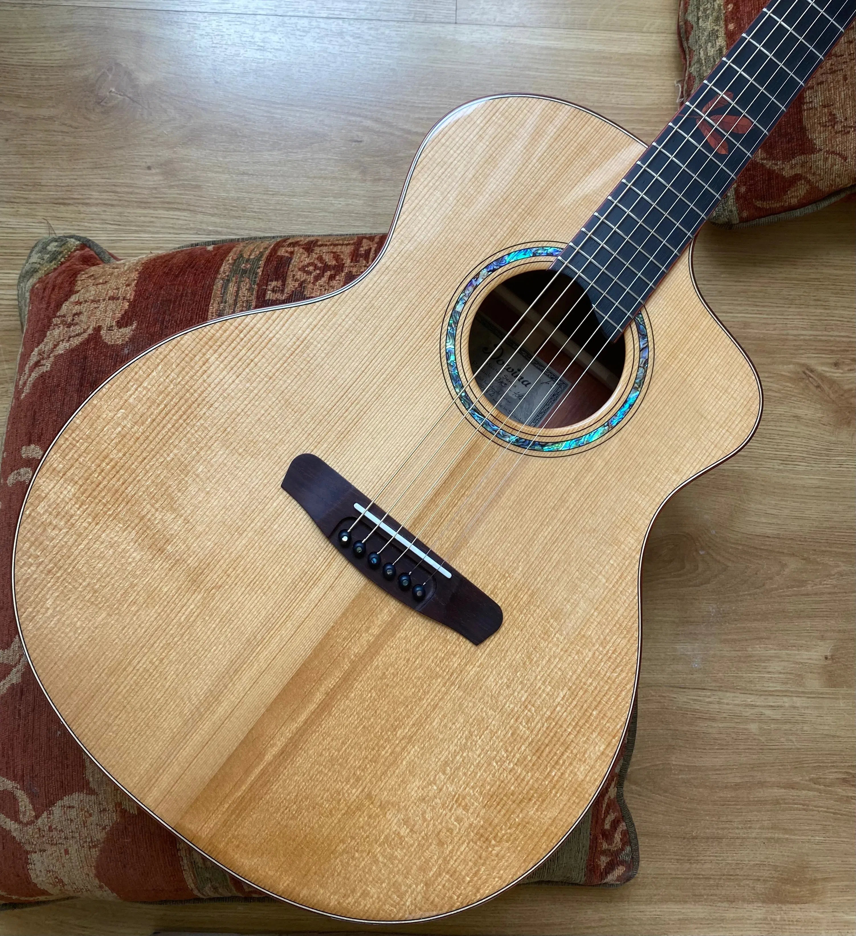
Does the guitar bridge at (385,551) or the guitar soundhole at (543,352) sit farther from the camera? I'd go with the guitar soundhole.
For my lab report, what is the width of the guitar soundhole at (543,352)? That'd be about 10.4 centimetres.
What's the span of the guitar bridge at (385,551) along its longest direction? Around 14.8 centimetres, longest side.
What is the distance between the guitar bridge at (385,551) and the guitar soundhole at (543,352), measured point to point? The distance is about 18.4 centimetres.
